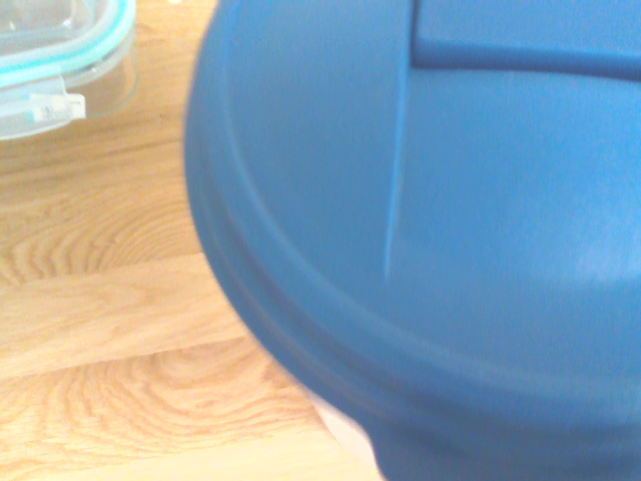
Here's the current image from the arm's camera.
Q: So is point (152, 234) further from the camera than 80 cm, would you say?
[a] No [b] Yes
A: [a] No
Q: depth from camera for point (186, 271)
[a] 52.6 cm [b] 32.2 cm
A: [b] 32.2 cm
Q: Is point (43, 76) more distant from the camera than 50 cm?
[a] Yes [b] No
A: [b] No
